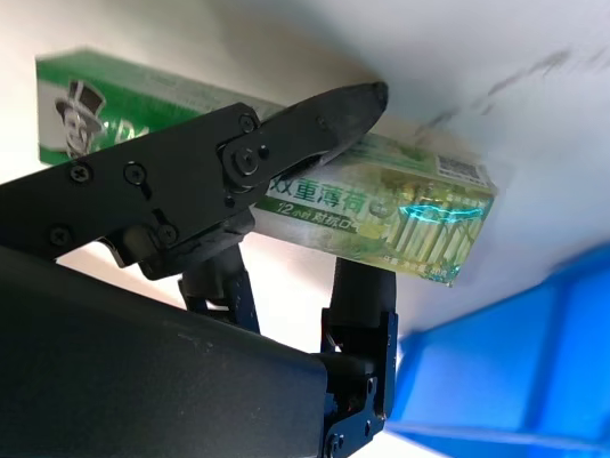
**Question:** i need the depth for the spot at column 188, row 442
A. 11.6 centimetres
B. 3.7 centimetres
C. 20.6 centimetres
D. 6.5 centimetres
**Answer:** D.

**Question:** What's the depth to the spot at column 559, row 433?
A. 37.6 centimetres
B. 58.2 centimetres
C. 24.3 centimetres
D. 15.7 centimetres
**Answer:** D.

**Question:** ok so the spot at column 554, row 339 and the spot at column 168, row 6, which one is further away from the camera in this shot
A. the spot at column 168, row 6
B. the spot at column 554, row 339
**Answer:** B.

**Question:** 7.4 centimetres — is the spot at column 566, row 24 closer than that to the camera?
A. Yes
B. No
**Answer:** B.

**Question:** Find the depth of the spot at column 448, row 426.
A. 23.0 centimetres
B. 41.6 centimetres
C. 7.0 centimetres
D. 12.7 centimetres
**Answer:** A.

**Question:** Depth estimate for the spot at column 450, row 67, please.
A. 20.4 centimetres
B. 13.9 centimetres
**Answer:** B.

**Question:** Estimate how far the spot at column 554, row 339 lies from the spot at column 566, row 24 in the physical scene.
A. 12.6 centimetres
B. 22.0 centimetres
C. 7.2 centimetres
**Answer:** A.

